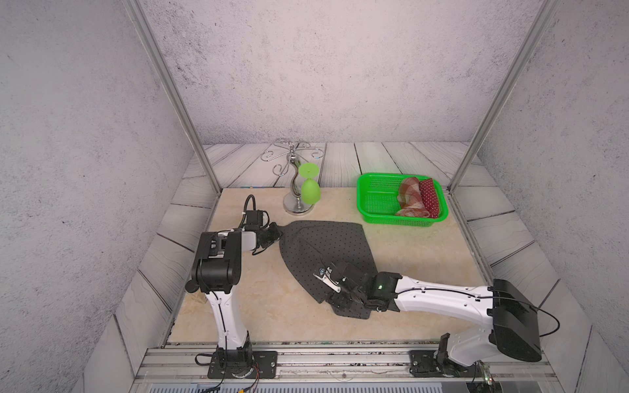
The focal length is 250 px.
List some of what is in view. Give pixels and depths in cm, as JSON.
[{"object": "brown plaid rolled skirt", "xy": [409, 197], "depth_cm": 106.2}, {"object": "silver wire glass rack", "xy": [293, 205], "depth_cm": 116.7}, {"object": "red dotted rolled skirt", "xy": [428, 196], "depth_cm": 107.1}, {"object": "green plastic wine glass", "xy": [310, 193], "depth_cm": 99.1}, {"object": "green plastic basket", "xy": [377, 202], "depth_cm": 117.9}]
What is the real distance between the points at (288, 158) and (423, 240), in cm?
65.2
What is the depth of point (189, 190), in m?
1.027
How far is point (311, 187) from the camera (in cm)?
96.2
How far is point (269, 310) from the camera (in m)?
0.859
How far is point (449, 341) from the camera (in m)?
0.647
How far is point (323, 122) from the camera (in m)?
1.014
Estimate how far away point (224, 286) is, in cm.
55.1
